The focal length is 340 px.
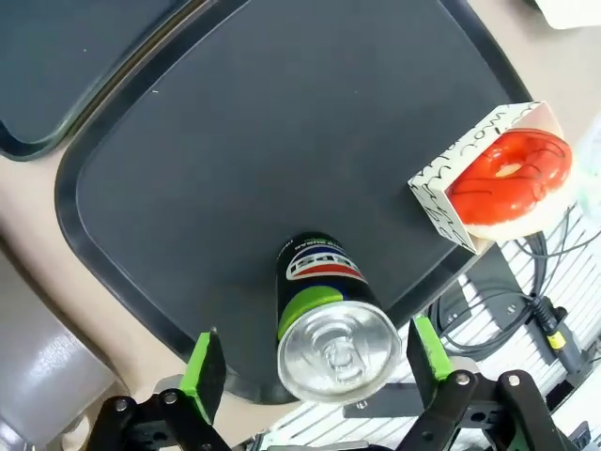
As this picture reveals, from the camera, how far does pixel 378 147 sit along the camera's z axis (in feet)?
0.74

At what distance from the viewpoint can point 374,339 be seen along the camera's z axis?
132 mm

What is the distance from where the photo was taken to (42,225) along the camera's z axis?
0.710 feet

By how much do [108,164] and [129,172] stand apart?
0.058ft

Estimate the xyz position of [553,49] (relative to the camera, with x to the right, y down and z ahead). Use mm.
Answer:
(235, -168, 219)

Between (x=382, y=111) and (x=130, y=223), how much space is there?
194mm

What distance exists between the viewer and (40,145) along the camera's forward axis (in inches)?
7.90

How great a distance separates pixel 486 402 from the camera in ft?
0.28

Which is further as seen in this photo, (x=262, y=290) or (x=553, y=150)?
(x=262, y=290)

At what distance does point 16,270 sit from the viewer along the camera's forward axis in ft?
0.71

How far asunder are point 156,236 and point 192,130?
3.08 inches

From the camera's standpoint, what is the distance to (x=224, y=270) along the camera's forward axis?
0.24m

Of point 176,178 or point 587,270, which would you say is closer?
point 176,178

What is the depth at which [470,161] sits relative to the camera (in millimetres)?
190

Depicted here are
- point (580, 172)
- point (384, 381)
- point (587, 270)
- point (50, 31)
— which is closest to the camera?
point (384, 381)

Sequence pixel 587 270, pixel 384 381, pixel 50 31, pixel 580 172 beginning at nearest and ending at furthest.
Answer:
1. pixel 384 381
2. pixel 50 31
3. pixel 580 172
4. pixel 587 270

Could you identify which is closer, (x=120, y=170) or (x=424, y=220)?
(x=120, y=170)

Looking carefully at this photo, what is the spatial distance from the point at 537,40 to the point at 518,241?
297mm

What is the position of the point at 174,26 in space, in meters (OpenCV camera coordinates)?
(-0.086, -0.139, 0.193)

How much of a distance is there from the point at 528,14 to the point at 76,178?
39.9 cm

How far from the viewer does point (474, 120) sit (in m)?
0.23

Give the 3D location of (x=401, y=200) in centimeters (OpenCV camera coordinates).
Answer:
(7.2, -2.1, 23.7)

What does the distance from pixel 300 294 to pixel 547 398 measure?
0.74 m
